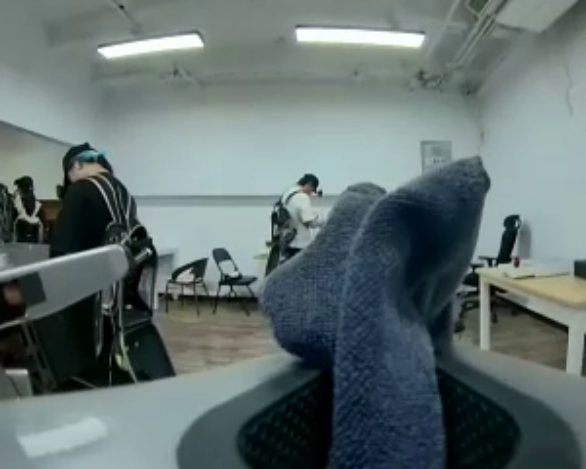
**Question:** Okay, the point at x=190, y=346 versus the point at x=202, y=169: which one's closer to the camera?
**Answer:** point at x=190, y=346

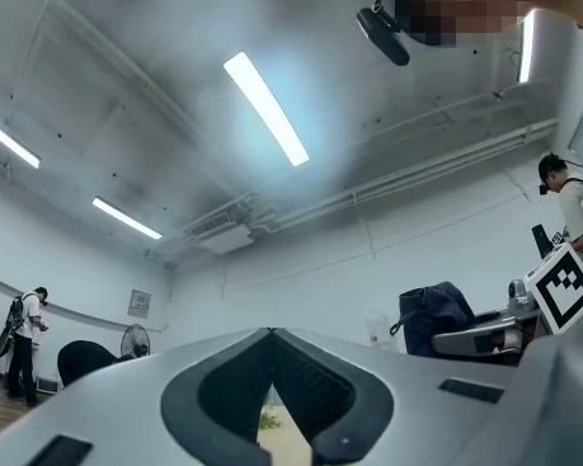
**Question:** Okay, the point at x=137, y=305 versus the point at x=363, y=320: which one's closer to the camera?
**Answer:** point at x=363, y=320

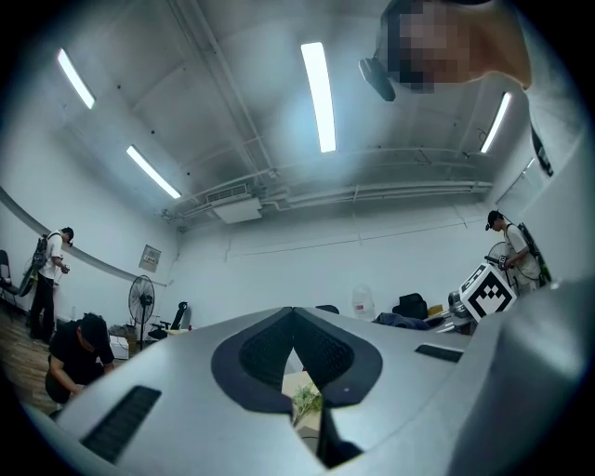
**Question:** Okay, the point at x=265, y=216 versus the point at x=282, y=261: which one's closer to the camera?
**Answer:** point at x=282, y=261

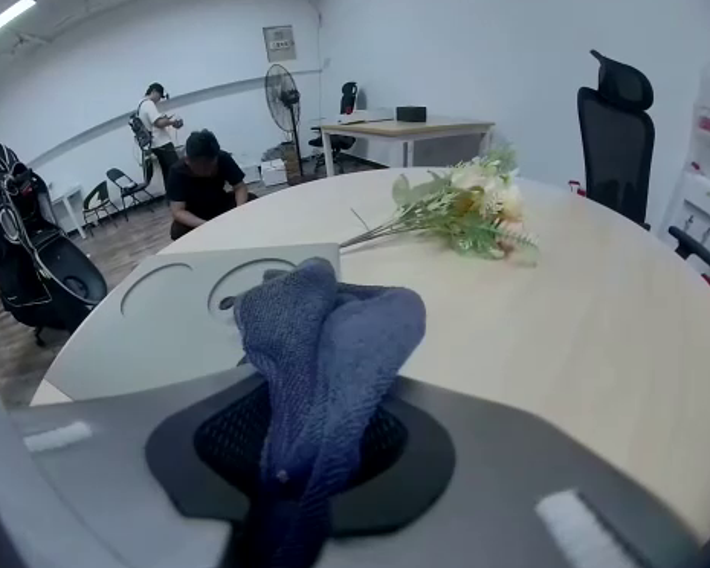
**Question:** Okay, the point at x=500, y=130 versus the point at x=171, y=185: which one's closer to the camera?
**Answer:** point at x=171, y=185

